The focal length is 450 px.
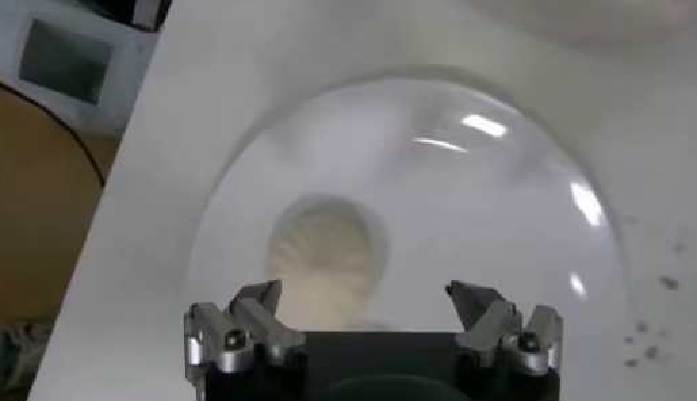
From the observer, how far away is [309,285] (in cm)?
30.0

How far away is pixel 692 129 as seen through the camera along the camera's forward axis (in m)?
0.36

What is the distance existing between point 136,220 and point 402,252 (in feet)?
0.67

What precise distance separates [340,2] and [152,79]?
0.16 meters

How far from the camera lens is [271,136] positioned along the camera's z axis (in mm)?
325

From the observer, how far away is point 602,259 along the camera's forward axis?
1.109ft

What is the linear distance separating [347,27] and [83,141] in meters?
0.83

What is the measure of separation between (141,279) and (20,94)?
763 mm

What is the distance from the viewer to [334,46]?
1.159 feet

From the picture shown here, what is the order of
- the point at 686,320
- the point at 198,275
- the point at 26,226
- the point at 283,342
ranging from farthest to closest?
the point at 26,226
the point at 686,320
the point at 198,275
the point at 283,342

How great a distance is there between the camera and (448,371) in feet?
0.49

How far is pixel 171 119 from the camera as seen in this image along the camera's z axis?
0.34 metres

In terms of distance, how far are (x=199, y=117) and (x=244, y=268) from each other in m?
0.12

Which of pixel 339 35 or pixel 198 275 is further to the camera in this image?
pixel 339 35

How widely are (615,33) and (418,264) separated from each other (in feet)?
0.81

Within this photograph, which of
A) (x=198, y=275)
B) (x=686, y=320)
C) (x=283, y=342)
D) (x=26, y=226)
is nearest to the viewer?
(x=283, y=342)

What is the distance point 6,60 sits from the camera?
0.84 metres

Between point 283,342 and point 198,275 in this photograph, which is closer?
point 283,342

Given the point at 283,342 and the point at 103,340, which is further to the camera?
the point at 103,340

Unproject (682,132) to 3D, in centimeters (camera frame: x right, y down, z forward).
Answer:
(27.0, -5.5, 35.9)

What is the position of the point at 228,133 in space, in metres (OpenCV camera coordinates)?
(-0.093, -0.052, 0.345)

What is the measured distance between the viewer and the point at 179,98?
34.5 cm

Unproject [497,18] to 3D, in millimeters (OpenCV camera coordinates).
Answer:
(121, -148, 359)
